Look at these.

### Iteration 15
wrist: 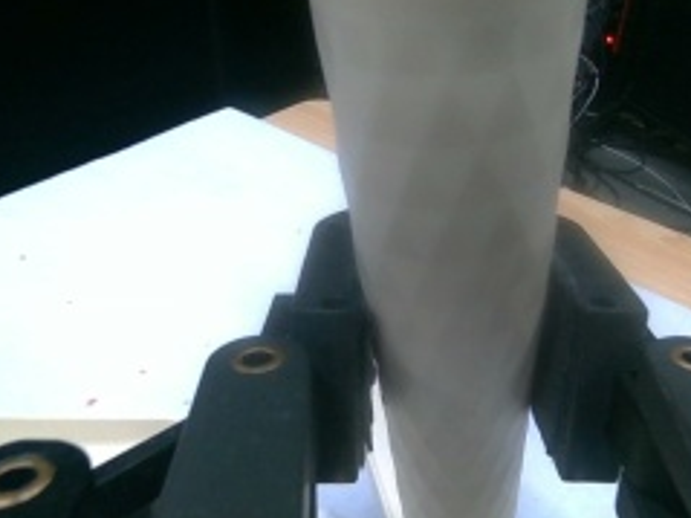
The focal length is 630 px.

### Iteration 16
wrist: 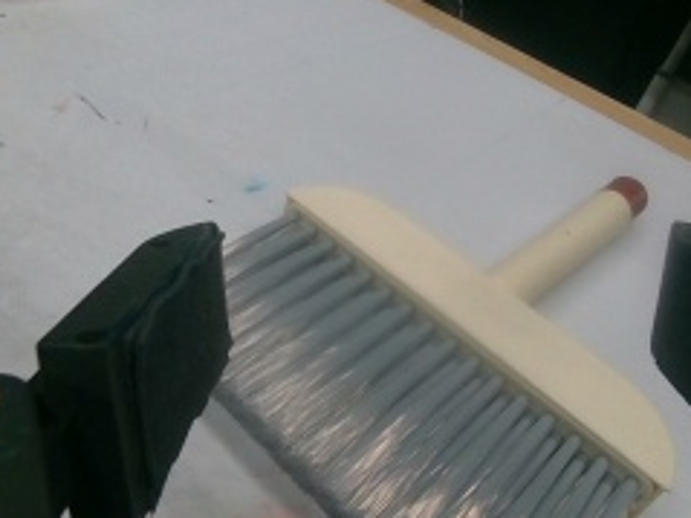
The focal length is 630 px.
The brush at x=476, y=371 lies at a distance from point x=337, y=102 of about 19.9 cm.
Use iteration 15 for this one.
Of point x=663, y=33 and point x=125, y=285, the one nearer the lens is point x=125, y=285.
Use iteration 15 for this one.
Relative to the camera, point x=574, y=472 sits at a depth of 8.0 cm.
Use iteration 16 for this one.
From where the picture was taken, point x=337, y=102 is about 35.1 cm away.
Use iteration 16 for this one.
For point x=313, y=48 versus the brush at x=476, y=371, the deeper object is point x=313, y=48.
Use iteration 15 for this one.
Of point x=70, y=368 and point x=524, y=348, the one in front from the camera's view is point x=524, y=348.
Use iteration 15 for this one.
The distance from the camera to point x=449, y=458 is 8.8 cm.
